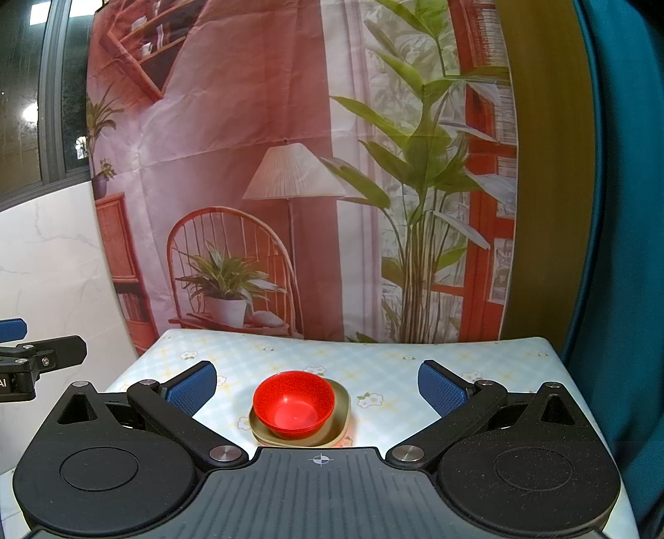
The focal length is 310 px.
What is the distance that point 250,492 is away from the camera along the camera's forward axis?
45 mm

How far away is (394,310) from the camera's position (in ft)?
2.320

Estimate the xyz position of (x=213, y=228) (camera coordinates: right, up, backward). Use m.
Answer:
(-0.272, 0.155, -0.752)

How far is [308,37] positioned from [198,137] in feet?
1.183

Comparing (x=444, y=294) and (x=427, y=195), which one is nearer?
(x=427, y=195)

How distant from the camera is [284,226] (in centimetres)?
69.8

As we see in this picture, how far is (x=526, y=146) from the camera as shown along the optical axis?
0.506 metres

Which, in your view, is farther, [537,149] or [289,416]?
[537,149]

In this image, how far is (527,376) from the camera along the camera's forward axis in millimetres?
483

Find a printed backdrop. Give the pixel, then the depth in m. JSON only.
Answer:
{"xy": [290, 166], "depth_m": 0.636}

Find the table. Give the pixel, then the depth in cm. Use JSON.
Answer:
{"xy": [373, 360], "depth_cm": 61.7}

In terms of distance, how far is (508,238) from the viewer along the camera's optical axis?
56.0 centimetres

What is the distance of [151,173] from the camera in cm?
73.9

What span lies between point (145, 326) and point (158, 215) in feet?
1.426

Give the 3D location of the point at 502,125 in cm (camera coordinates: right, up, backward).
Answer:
(36.3, 32.3, -47.3)

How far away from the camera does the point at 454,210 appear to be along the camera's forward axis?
57.7cm

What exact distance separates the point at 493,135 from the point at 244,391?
2.294ft

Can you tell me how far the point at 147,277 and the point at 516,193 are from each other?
40.85 inches

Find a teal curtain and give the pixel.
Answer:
[623, 249]
